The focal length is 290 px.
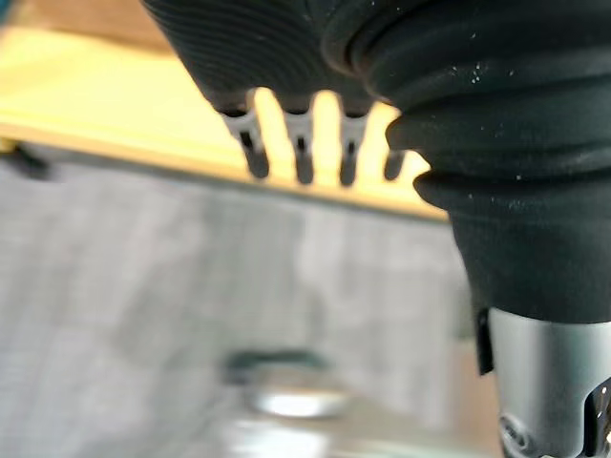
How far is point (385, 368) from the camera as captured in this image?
0.55m

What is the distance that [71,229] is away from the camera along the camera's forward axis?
527mm

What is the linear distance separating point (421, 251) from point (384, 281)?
11.0cm

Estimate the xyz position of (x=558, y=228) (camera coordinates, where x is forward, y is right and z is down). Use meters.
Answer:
(0.061, 0.052, -0.002)

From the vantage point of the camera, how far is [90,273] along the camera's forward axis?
51.4cm

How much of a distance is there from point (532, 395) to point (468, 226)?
0.183 feet

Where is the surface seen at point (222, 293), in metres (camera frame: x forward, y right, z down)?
(0.537, -0.169, 0.103)

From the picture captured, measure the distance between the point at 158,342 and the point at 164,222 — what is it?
0.707 feet

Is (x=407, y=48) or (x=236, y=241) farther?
(x=236, y=241)

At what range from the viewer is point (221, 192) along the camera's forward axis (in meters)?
0.58

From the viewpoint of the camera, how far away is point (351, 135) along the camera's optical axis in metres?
0.15

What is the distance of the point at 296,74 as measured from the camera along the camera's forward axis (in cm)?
9.3

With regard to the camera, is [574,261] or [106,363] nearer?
[574,261]

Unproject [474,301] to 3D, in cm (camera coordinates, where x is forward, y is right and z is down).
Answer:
(9.1, 5.0, 2.0)

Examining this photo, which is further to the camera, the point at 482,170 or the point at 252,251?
the point at 252,251

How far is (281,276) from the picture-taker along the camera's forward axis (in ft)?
1.84

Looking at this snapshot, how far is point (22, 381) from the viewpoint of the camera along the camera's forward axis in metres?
0.46

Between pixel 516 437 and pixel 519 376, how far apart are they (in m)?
0.03

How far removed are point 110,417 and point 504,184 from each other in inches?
24.53

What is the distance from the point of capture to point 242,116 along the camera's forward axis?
0.407ft

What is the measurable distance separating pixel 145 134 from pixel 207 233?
0.21m
